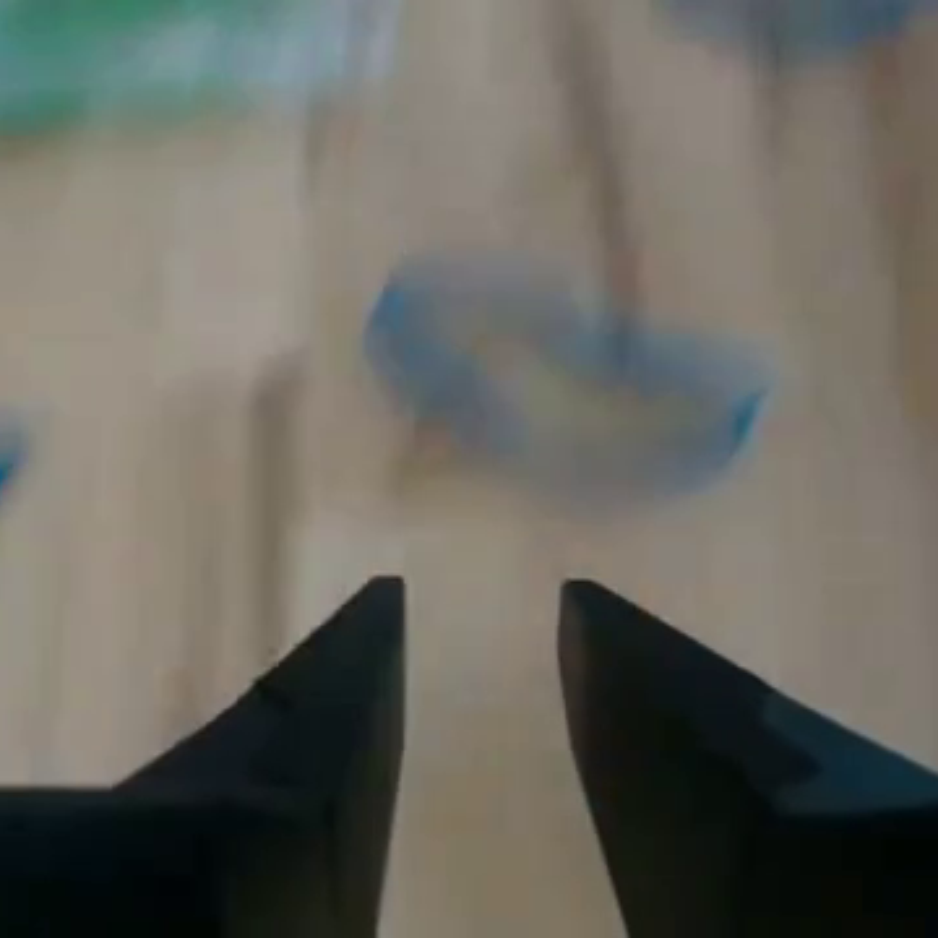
1. How far apart sideways are the gripper tips and the plastic bag at 14,66, and in what direction, in mm?
Just about 109mm left.
2. How far must the jaws travel forward to reach the level of the plastic bag at 14,66, in mm?
Approx. 134mm.
3. Wrist camera view: which way, up or down, to aim the gripper at the plastic bag at 14,66?
Up.
